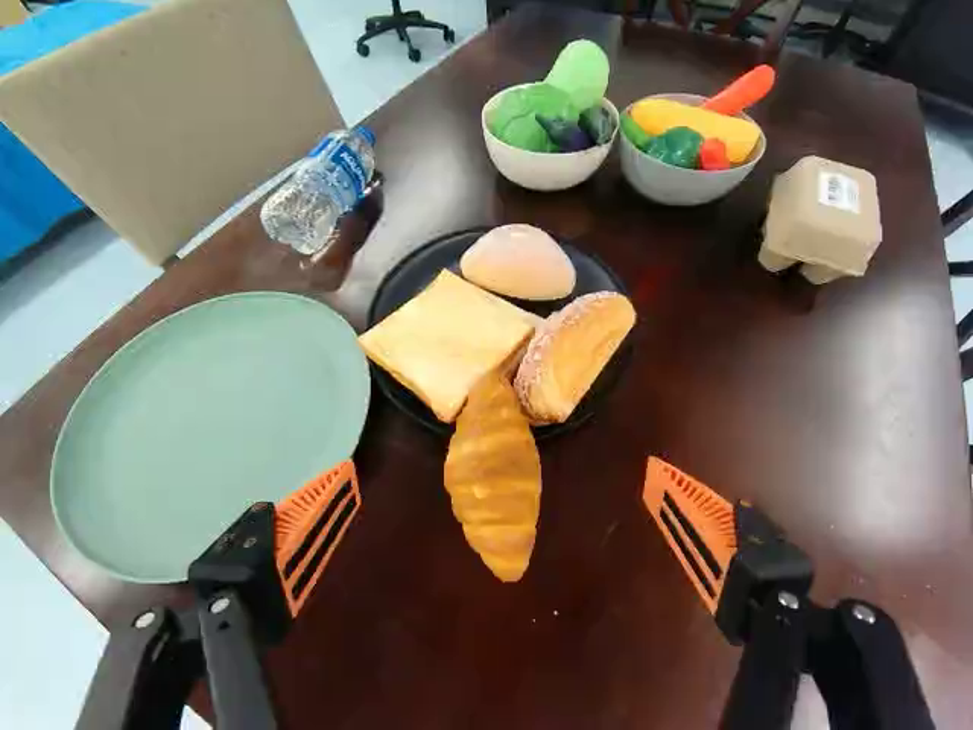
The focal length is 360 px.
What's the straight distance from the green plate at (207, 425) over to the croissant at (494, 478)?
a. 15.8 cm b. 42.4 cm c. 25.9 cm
c
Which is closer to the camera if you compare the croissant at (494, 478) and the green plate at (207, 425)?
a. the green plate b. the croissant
b
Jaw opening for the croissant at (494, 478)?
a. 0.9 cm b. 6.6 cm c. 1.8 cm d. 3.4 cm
b
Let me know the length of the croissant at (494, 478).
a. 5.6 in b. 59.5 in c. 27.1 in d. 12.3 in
a
